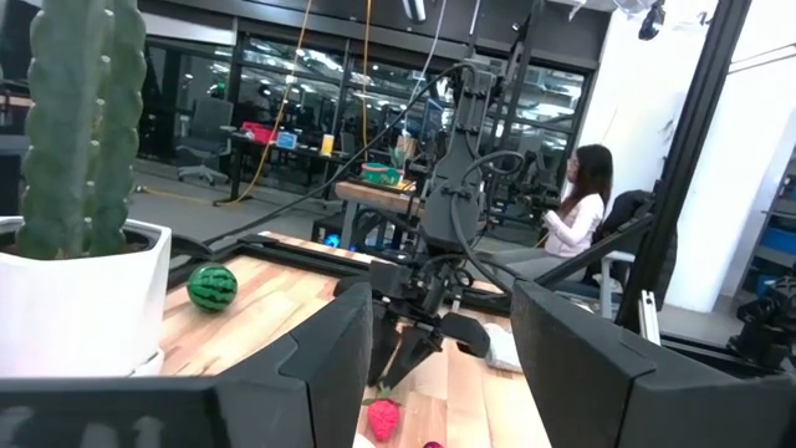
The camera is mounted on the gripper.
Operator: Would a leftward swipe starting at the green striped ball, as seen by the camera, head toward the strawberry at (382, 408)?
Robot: no
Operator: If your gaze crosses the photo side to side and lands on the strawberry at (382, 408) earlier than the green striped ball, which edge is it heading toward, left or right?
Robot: left
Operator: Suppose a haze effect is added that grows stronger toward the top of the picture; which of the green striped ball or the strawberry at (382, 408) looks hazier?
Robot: the green striped ball
